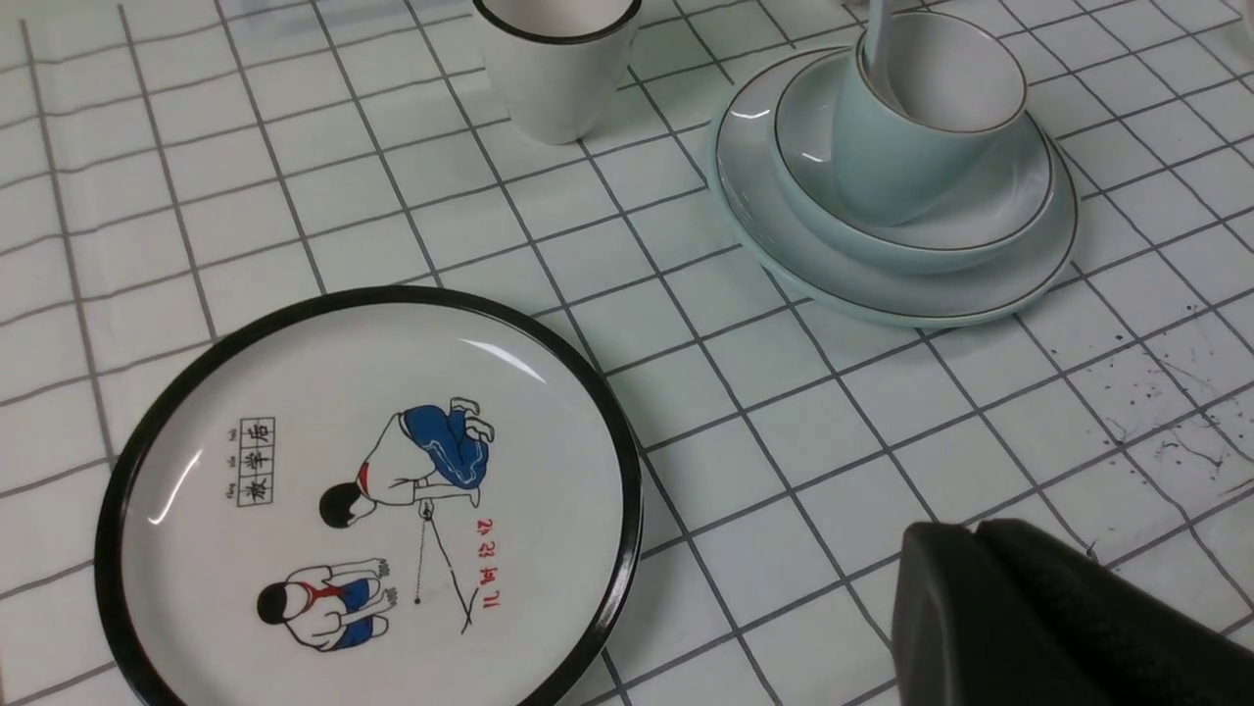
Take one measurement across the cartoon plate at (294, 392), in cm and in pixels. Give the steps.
Actual size ≈ 18.8 cm
Opposite edges: (105, 495), (641, 495)
Size in the image = 641 - 105 = 536 px
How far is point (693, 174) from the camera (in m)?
0.44
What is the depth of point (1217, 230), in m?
0.45
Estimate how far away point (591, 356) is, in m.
0.38
